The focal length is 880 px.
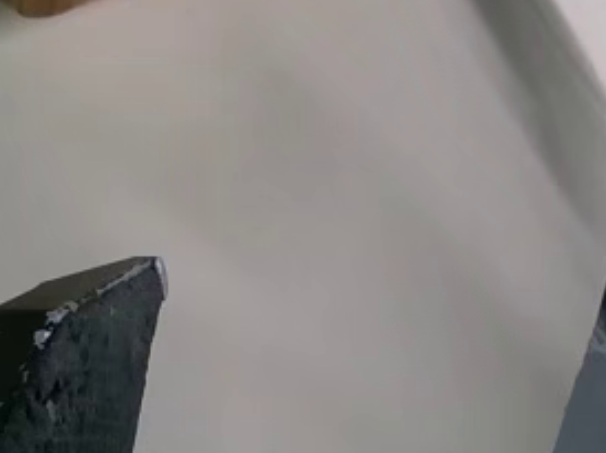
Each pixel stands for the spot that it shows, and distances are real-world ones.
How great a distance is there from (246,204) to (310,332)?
3.1 cm

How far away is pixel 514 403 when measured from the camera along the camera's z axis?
0.234m

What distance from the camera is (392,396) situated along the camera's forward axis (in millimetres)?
200

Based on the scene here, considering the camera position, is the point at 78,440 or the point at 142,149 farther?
the point at 142,149

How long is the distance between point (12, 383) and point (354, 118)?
0.561ft

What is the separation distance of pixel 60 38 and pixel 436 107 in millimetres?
127

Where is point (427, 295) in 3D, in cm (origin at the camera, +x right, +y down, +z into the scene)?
(3.3, 1.8, 22.5)

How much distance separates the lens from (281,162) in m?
0.204

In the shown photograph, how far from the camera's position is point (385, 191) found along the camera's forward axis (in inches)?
9.01

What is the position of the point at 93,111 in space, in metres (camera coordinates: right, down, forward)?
(-0.040, -0.022, 0.172)

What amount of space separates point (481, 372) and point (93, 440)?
16.1 cm

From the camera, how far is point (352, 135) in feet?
0.747

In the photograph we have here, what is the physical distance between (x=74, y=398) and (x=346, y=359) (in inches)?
4.73

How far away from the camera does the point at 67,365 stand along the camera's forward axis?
7.8cm

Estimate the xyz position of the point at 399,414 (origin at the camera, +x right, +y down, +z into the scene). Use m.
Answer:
(0.022, 0.043, 0.199)

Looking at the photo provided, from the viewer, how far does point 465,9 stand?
1.001 feet

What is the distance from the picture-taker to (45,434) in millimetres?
73

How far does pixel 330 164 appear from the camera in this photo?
0.217 meters

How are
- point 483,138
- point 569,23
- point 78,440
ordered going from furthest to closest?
point 569,23
point 483,138
point 78,440

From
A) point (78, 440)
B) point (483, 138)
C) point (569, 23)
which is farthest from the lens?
point (569, 23)

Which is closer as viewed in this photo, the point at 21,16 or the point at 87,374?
the point at 87,374

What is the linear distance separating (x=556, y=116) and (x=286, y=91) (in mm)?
150
